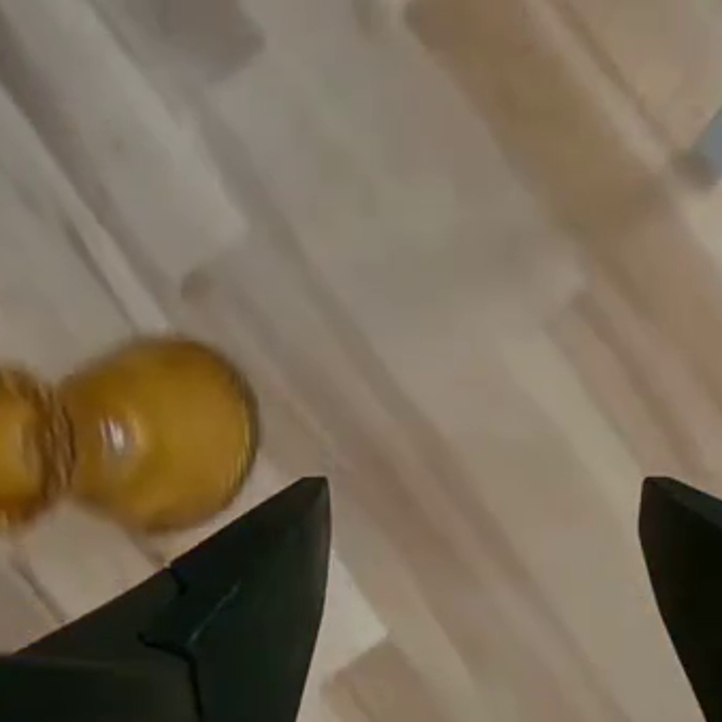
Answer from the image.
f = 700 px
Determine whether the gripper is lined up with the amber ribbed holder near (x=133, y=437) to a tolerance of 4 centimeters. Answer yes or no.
no
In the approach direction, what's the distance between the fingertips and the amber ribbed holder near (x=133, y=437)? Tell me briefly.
The amber ribbed holder near (x=133, y=437): 8.4 centimeters.
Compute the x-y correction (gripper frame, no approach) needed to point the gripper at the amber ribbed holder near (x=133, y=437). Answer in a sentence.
Move 9.8 centimeters to the left and 2.9 centimeters down.
